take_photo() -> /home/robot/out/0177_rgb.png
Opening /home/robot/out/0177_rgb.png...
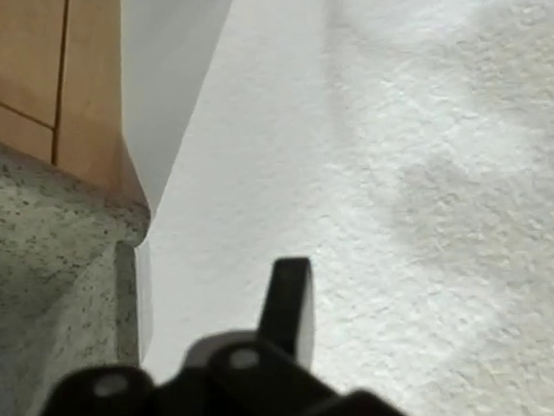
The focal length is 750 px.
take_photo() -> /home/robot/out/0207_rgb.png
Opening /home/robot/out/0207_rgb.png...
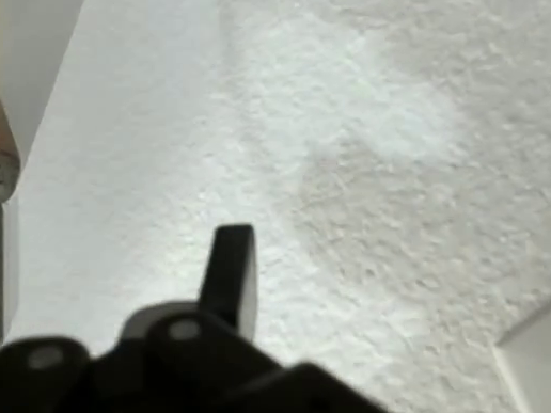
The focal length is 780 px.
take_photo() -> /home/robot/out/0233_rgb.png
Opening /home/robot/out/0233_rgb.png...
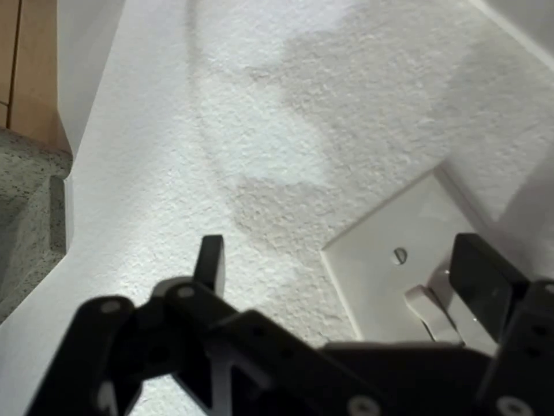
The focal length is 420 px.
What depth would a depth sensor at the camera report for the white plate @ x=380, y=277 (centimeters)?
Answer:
It's about 18.7 centimeters away.
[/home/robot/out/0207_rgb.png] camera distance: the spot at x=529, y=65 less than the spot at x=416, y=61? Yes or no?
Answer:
yes
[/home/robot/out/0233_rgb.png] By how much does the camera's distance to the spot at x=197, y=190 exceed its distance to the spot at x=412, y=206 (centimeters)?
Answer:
It's 11.7 centimeters deeper.
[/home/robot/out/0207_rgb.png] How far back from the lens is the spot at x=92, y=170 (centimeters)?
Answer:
44.4 centimeters.
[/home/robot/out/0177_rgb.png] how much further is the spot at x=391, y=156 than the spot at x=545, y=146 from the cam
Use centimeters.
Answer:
My estimate is 8.1 centimeters.
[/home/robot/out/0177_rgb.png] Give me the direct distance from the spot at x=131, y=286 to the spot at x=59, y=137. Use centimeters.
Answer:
About 16.0 centimeters apart.
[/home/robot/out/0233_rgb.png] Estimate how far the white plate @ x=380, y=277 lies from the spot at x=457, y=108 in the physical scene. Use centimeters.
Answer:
Close to 8.2 centimeters.
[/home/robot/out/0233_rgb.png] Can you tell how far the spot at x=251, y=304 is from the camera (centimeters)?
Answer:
Roughly 23.5 centimeters.
